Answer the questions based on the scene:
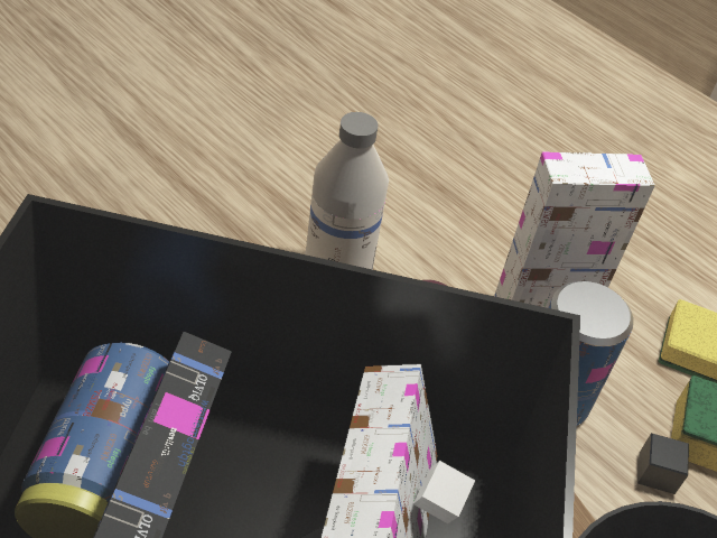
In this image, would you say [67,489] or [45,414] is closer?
[67,489]

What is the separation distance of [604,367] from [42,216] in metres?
0.44

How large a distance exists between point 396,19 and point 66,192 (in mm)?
493

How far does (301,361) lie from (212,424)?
89 mm

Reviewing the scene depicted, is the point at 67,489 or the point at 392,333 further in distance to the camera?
the point at 392,333

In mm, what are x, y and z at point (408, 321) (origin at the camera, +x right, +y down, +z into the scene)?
(36, 38, 696)

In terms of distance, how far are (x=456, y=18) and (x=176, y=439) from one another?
0.78 metres

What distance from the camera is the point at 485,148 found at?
3.451ft

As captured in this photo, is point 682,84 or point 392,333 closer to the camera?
point 392,333

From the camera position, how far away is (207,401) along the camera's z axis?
65.8 cm

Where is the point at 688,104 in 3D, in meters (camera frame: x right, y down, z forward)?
(0.404, -0.201, 1.156)

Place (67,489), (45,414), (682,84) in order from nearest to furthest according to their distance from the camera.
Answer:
(67,489) < (45,414) < (682,84)

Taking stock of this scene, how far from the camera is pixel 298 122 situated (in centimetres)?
104.4

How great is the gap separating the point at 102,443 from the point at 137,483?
69 mm

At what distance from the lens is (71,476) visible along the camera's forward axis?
24.99 inches

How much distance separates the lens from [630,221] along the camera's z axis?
78.1 centimetres

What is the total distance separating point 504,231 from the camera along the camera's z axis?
37.98 inches

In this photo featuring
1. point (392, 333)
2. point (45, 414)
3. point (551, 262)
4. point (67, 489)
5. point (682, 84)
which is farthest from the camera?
point (682, 84)

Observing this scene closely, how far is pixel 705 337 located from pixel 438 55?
495 mm

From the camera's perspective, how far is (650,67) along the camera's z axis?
3.942 ft

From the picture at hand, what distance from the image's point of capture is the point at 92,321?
0.77 metres

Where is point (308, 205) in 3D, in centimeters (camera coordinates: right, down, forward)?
(-5.0, -6.3, 95.7)

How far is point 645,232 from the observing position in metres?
0.99
